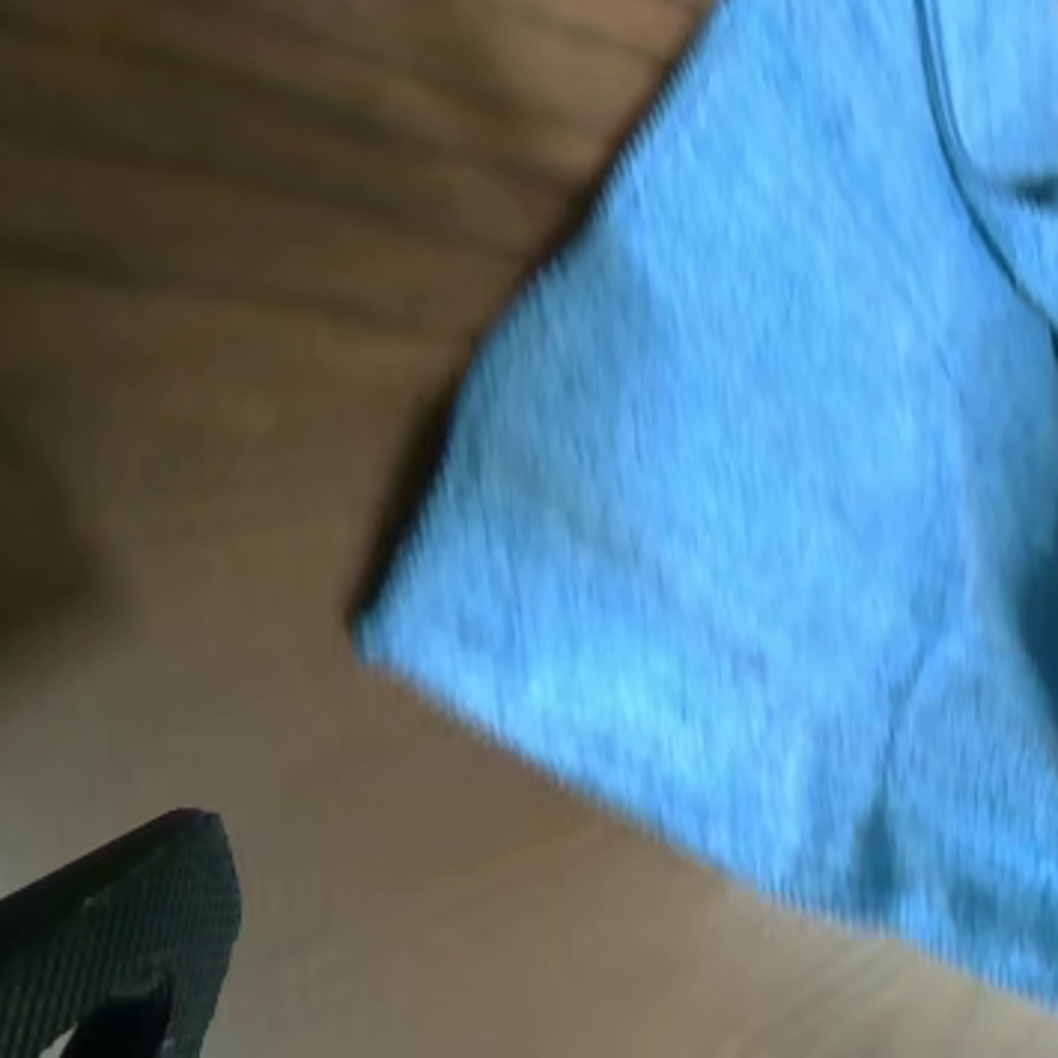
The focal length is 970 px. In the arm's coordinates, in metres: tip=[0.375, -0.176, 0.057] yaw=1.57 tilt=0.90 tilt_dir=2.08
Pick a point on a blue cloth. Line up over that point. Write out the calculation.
Blue cloth: at (835, 555)
Spot straight below the gripper: (322, 730)
Offset right in the image ≈ 0.119 m
Offset up in the image ≈ 0.018 m
Image right, in the arm's axes = (cos(yaw), sin(yaw)) = (cos(1.57), sin(1.57)) = (0.001, 1.000)
Image up, in the arm's axes = (-sin(yaw), cos(yaw)) = (-1.000, 0.001)
Move = offset right × image right + offset up × image up = 0.119 × (0.001, 1.000) + 0.018 × (-1.000, 0.001) = (-0.018, 0.119) m
Goal = tip + move = (0.375, -0.176) + (-0.018, 0.119) = (0.357, -0.057) m
Distance to move = √((-0.018)² + 0.119²) = 0.120 m
Lined up before the move (within 0.02 m)? 0.120 ≥ 0.02, so no
